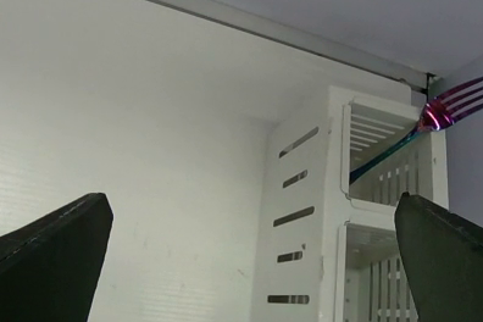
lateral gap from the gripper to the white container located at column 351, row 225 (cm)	7.1 to the right
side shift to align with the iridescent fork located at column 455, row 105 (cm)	15.8 to the right
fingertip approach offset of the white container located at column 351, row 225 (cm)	9.3
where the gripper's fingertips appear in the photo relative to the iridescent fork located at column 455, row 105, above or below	below
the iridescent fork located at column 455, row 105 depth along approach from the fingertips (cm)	18.1
